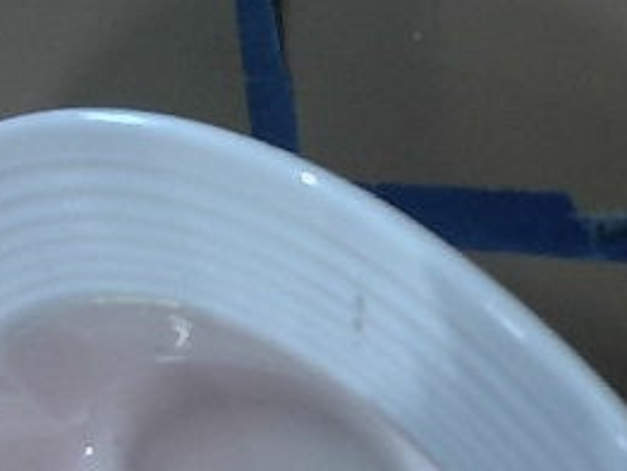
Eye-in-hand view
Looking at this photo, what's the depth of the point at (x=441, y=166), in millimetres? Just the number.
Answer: 166
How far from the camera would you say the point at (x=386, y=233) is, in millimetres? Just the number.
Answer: 135
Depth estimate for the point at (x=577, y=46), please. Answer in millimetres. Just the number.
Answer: 147
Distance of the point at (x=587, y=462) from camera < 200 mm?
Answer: yes
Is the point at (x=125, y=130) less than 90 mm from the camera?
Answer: no
